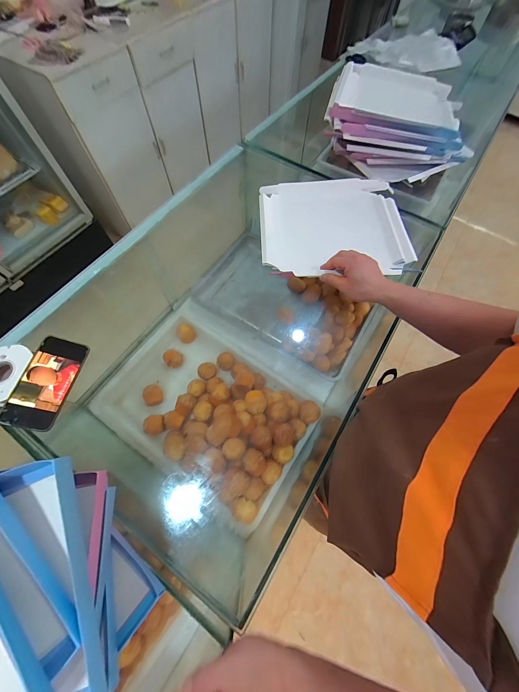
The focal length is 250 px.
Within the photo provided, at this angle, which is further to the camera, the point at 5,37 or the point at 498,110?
the point at 498,110

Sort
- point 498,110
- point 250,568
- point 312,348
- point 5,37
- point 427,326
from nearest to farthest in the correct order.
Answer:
point 427,326
point 250,568
point 312,348
point 5,37
point 498,110

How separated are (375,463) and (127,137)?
194.6 cm

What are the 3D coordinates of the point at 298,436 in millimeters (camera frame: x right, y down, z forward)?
(103, 241, 677)

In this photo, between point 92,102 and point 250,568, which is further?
point 92,102

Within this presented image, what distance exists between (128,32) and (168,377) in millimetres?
1683

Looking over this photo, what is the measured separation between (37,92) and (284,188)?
4.461 ft

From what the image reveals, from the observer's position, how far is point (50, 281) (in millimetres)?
1509

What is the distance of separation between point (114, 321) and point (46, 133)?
1.005m

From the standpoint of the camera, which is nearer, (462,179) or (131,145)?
(462,179)

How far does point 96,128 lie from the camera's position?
1.297 m

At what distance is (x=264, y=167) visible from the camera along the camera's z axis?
0.780m

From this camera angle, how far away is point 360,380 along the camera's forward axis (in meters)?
0.799

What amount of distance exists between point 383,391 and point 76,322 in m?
1.576

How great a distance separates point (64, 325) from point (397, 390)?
1581 mm

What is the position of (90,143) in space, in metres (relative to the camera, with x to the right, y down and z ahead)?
(-0.880, -1.057, 1.320)

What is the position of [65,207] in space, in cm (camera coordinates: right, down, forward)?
(-112.0, -79.7, 146.0)

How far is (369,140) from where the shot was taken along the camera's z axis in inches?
25.35

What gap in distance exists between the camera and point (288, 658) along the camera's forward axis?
292 mm

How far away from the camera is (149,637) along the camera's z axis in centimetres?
54.0

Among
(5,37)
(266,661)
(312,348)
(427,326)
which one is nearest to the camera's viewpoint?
(266,661)

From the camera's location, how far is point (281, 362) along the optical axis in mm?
821

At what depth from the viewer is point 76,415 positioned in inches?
28.30
